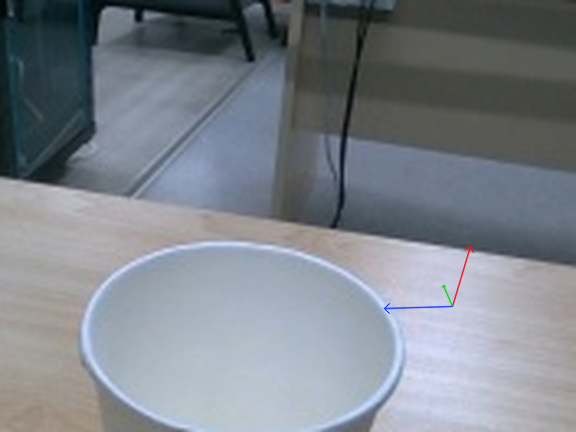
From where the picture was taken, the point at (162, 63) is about 314 cm away.
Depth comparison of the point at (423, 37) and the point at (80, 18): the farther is the point at (80, 18).
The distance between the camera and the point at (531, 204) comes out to 218 cm.
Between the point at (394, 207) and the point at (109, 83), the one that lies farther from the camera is the point at (109, 83).
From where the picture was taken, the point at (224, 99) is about 278 cm away.
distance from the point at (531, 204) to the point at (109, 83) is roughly 166 cm
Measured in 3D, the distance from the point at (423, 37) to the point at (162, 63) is 195 cm.
